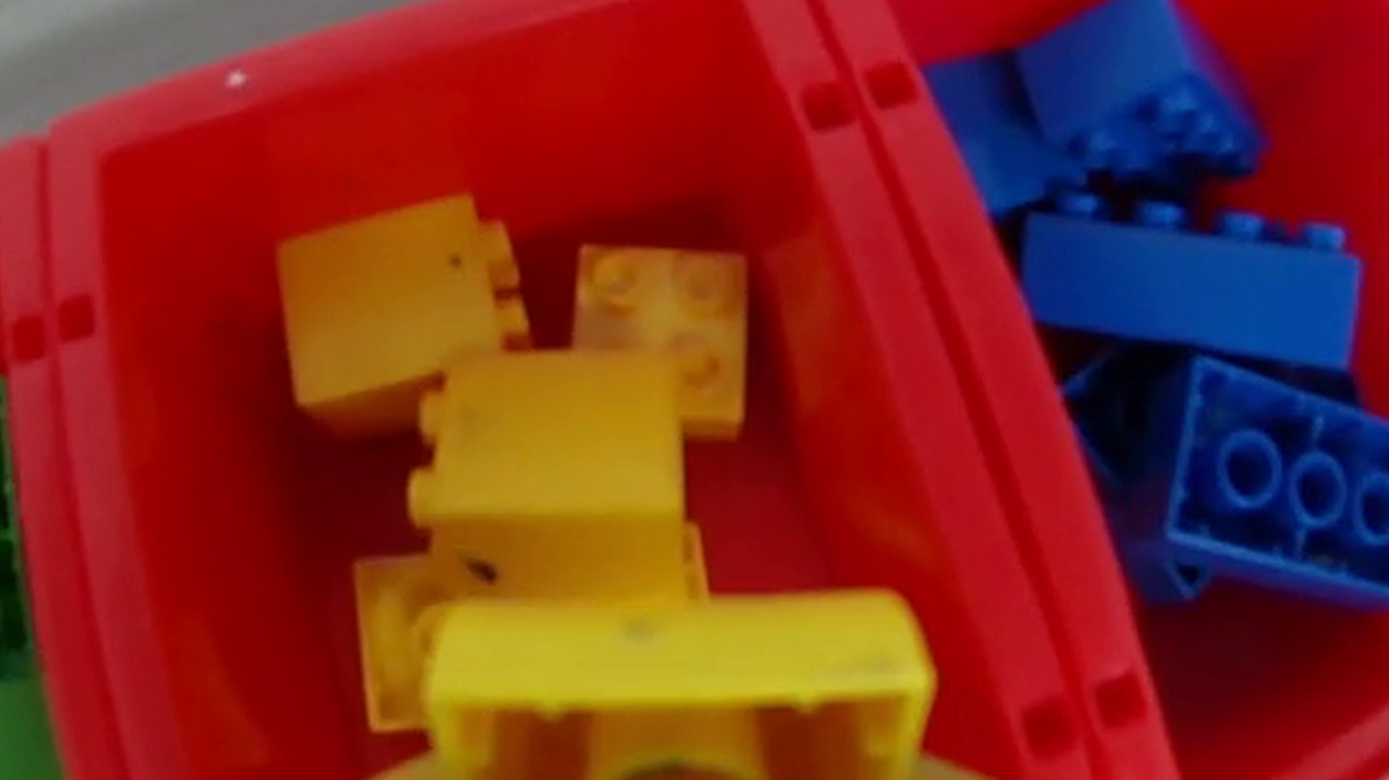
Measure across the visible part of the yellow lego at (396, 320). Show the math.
Actual size ≈ 4.2 cm
Opposite edges: (287, 348), (516, 291)
Apparent size = √((516 − 287)² + (348 − 291)²) = 236 px
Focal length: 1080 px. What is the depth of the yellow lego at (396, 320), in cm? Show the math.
Distance from the camera = focal length × actual size / apparent size = 1080 × 4.2 / 236 = 19.2 cm
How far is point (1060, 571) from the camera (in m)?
0.125
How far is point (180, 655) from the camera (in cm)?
12.7
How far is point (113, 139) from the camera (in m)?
0.145
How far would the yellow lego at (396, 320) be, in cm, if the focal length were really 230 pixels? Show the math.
Distance from the camera = focal length × actual size / apparent size = 230 × 4.2 / 236 = 4.1 cm
